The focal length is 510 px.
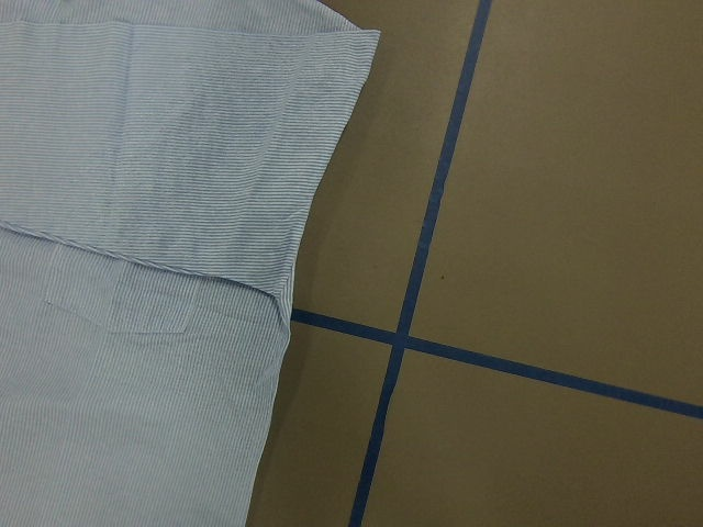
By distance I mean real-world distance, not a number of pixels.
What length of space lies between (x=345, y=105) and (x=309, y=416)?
0.246 metres

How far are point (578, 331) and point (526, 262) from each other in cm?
6.9

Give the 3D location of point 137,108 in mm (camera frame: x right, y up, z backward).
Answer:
(-170, 122, -401)

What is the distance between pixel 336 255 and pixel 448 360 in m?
0.123

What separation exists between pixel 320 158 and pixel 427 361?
0.182 metres

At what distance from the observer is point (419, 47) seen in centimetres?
41.4

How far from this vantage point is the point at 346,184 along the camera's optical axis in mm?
409

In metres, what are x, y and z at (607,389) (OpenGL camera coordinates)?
(0.206, -0.103, -0.409)

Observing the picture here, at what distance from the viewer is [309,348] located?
40.2 centimetres

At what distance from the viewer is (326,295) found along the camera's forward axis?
1.326 feet

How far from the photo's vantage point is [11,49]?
0.399 metres

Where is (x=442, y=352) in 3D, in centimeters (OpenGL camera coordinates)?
(7.1, -7.3, -40.6)

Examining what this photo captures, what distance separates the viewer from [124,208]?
39.5 centimetres

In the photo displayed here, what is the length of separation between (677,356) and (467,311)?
0.176 m

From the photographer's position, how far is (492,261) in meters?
0.410

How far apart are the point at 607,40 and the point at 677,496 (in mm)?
377

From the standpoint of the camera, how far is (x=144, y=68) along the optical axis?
15.85 inches

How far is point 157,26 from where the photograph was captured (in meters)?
0.404
